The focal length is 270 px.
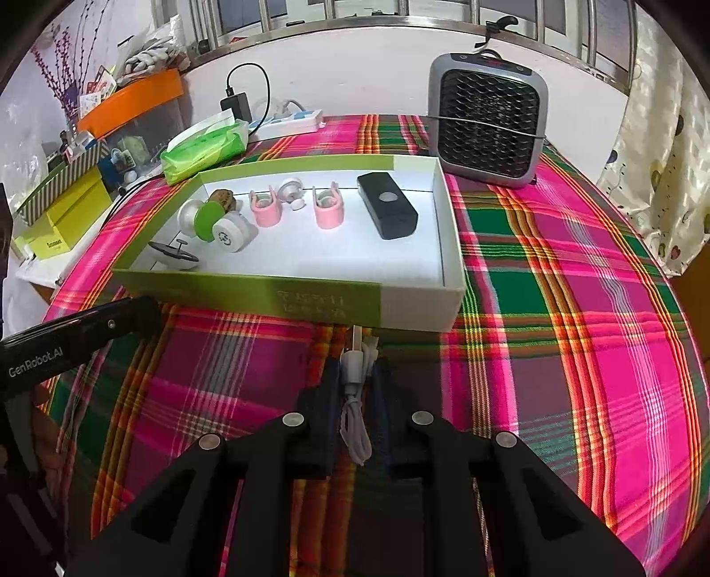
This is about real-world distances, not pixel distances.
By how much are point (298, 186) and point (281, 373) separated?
162 mm

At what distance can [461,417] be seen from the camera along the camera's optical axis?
0.11m

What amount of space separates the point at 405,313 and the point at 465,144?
190mm

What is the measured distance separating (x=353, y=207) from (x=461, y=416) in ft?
0.57

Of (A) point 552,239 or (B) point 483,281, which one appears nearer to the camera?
(B) point 483,281

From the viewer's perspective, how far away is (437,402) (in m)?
0.12

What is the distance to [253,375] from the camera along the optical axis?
5.19 inches

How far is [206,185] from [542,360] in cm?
32.9

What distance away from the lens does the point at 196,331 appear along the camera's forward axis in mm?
151

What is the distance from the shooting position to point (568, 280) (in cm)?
15.3

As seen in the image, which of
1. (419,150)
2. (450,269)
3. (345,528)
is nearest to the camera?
(345,528)

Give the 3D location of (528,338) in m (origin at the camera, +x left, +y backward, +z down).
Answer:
(-0.099, -0.131, 0.023)

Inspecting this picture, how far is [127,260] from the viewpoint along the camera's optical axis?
0.534ft

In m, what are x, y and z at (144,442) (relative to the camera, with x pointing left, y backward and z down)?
(0.119, -0.104, 0.083)

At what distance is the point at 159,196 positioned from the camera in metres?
0.30

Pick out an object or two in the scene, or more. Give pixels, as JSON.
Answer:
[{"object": "white cable", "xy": [354, 400]}]

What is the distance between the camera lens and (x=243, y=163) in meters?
0.32

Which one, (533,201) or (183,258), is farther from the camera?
(533,201)
